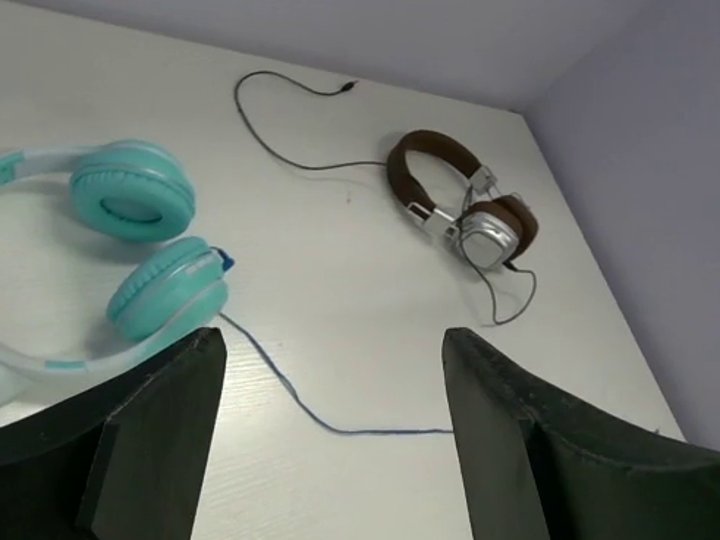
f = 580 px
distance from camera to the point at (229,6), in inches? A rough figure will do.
23 in.
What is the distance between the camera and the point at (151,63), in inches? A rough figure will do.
22 in.
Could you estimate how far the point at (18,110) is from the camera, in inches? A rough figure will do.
18 in.
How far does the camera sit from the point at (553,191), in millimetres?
913 mm.
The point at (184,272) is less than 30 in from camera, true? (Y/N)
Y.
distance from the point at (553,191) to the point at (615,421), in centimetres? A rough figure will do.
88 cm.
